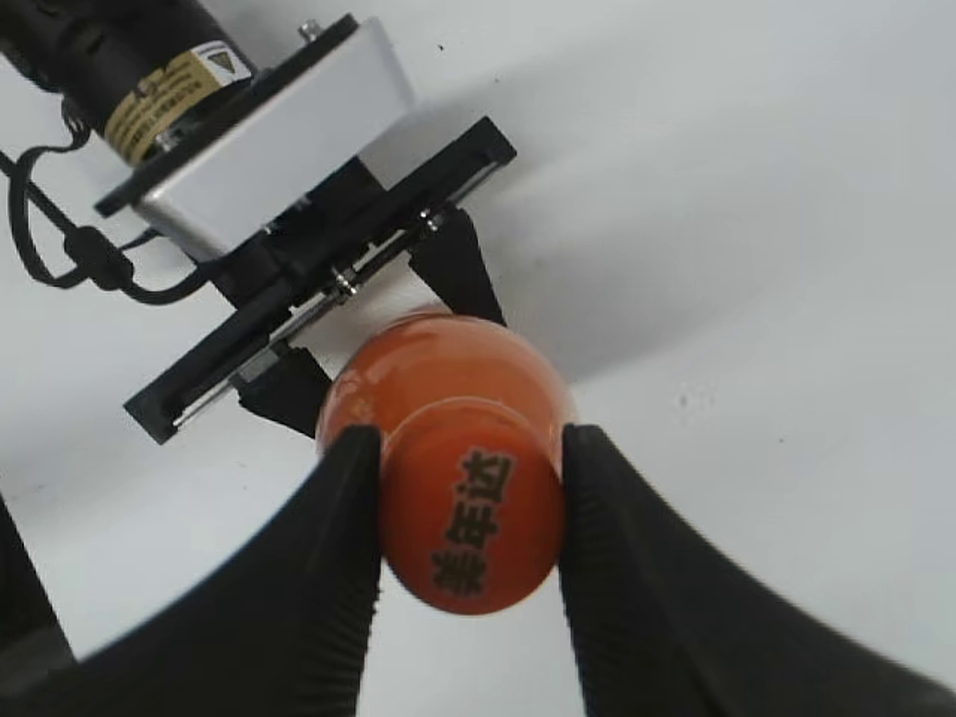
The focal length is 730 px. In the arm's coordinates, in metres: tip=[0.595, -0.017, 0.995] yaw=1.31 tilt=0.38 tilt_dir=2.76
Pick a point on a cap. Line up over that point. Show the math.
Cap: pixel (471, 516)
Going straight down, the gripper lands at: (474, 485)
Offset right in the image ≈ -0.002 m
Offset up in the image ≈ -0.001 m
Image right, in the arm's axes = (cos(yaw), sin(yaw)) = (cos(1.31), sin(1.31)) = (0.258, 0.966)
Image up, in the arm's axes = (-sin(yaw), cos(yaw)) = (-0.966, 0.258)
Move = offset right · image right + offset up · image up = -0.002 · (0.258, 0.966) + (-0.001) · (-0.966, 0.258) = (0.000, -0.002) m
Target = tip + move = (0.595, -0.017) + (0.000, -0.002) = (0.595, -0.019) m
Distance to move = √(0.000² + (-0.002)²) = 0.002 m
Already lined up (within 0.02 m)? 0.002 < 0.02, so yes
